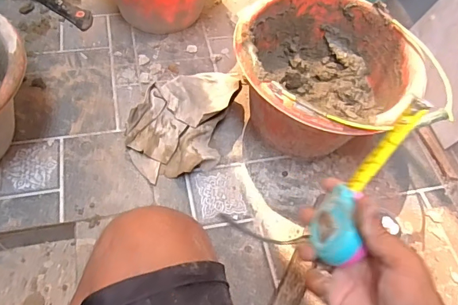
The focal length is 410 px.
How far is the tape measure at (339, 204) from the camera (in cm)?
39.9
